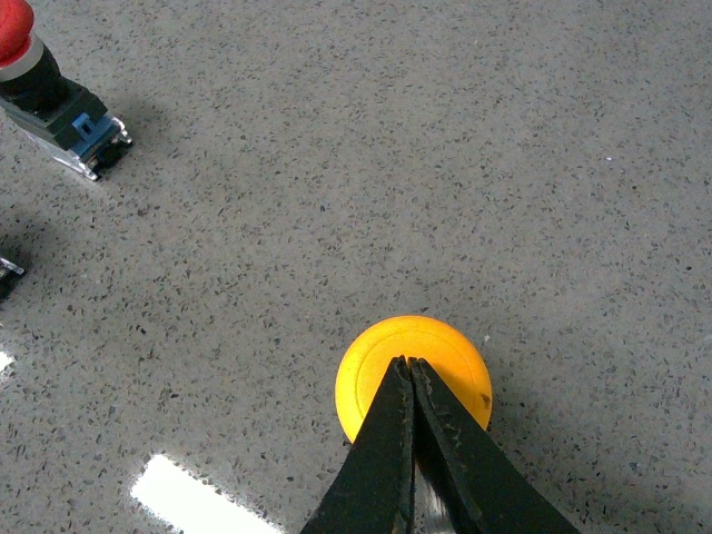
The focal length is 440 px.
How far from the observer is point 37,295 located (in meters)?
0.20

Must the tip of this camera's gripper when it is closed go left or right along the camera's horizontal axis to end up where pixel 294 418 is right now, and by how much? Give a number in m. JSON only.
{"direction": "left", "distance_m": 0.033}

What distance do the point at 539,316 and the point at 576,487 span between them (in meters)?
0.07

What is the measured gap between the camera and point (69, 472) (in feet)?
0.56

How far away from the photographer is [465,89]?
0.797 ft

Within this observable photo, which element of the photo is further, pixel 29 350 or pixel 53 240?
pixel 53 240

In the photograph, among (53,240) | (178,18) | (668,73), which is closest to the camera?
(53,240)

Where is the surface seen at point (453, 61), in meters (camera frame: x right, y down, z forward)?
(0.055, -0.120, 0.251)

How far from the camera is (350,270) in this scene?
20.2 cm

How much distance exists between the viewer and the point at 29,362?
0.621ft

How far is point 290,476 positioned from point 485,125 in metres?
0.19

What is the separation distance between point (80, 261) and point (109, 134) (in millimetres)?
65

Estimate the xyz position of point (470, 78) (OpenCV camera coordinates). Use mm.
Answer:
(63, -108, 246)

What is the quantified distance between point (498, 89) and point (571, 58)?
0.05 metres

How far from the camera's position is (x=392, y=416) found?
77 mm

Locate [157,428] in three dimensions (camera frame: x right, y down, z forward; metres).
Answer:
(-0.080, 0.063, 0.178)

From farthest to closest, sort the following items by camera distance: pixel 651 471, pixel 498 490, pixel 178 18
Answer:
1. pixel 178 18
2. pixel 651 471
3. pixel 498 490

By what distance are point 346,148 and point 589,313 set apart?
0.457 ft

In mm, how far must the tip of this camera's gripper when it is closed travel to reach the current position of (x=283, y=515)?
101

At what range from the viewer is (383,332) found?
11.2 centimetres

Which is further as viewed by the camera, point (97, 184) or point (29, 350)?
point (97, 184)

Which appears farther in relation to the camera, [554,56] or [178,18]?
[178,18]

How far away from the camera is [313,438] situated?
0.573 ft

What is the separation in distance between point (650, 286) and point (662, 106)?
0.354 ft

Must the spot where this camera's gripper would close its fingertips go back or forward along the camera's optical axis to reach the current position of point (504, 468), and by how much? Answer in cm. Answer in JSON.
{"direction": "back", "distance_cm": 3.5}

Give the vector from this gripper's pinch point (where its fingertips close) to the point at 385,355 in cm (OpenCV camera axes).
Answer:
(-0.1, -0.2, 0.8)

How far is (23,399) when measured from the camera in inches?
7.22
